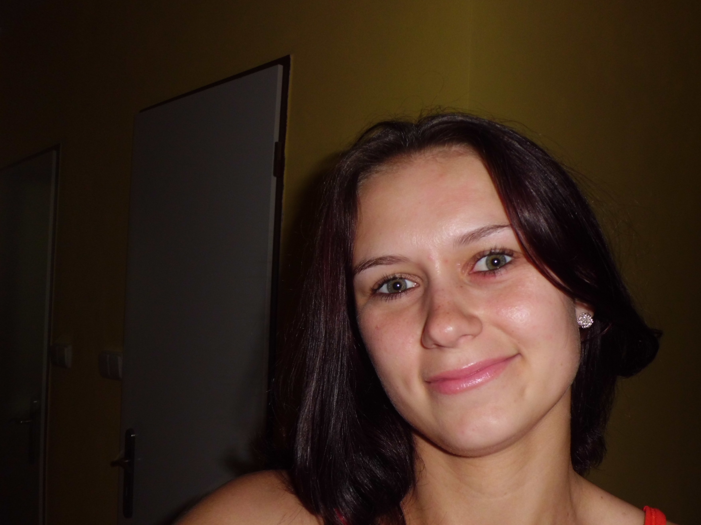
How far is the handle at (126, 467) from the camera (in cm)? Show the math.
Edge pixels: (127, 429), (124, 517)
True size ~ 23.4 cm
Size in the image = sqrt((127 - 124)**2 + (517 - 429)**2) = 88 px
Focal length ~ 650 px
Depth = focal length * true size / size in the image = 650 * 23.4 / 88 = 172.8 cm
